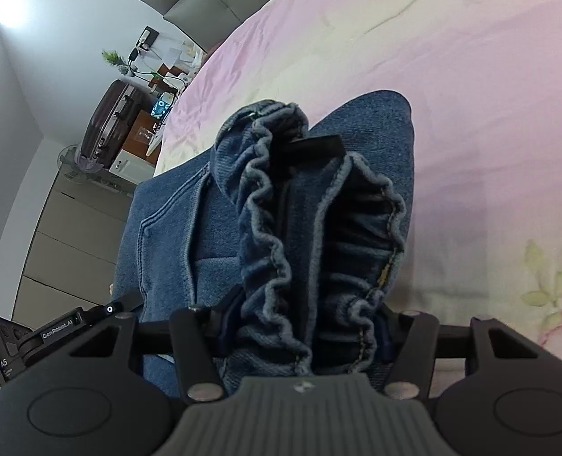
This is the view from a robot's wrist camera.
[request] Camera-to-spot at (107, 161) range?
[reply] From the viewpoint of this photo, the spot at (107, 161) is 190 cm away.
[request] How far away from the viewer does the spot at (137, 108) sit?
[reply] Relative to the camera, the spot at (137, 108) sits at a depth of 174 cm.
[request] How far away does the spot at (505, 58) sit from the point where this was shot?
[reply] Relative to the camera, the spot at (505, 58) sits at a depth of 23 cm.
[request] Which of the spot at (246, 260) or the spot at (223, 24) is the shorter distance from the camera?
[reply] Of the spot at (246, 260) and the spot at (223, 24), the camera is closer to the spot at (246, 260).
[request] Find the depth of the spot at (76, 348).
[reply] From where the picture was taken, the spot at (76, 348) is about 7 cm away.
[request] Any idea how far the spot at (76, 348) is from the spot at (107, 161)?
[reply] The spot at (76, 348) and the spot at (107, 161) sit about 217 cm from each other.
[request] Does the gap between the lens and the spot at (125, 371) exceed 9 cm? True or false?
[reply] False.
